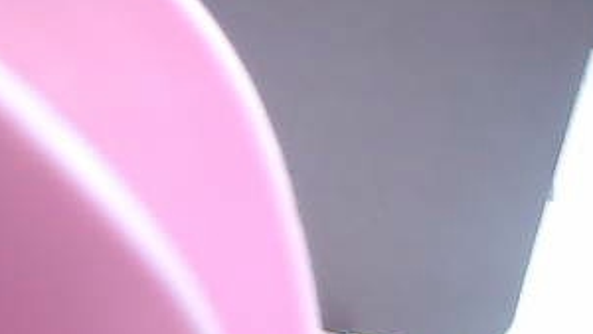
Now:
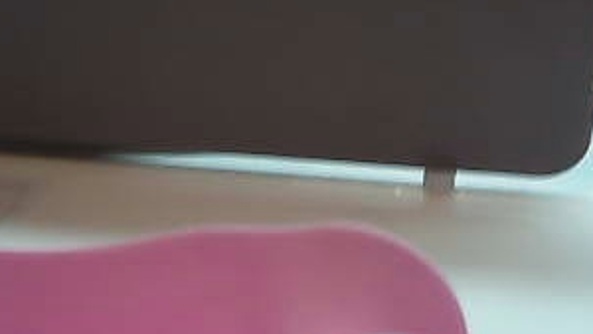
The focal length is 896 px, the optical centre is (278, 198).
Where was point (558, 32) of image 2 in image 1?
[495, 194]
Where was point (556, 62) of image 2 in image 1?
[489, 227]
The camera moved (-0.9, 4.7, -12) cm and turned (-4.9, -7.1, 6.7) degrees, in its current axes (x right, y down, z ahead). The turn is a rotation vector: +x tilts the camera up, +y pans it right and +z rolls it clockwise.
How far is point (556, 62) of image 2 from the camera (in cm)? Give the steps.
Match in image 1: (489, 227)
Lens distortion: small
With the camera's turn undone = (489, 227) rotated by (4.9, 7.1, -6.7) degrees = (608, 118)
Parallax in y = 118 - 62 = 56 px
Pixels from centre = 118 - 198 = -80 px
Depth = (focal length · move down - pixels from centre · move ahead) / parallax = (896 · 4.7 - (-80) · (-12)) / 56 = (4211.2 - 960) / 56 = 3251.2 / 56 = 58.1 cm
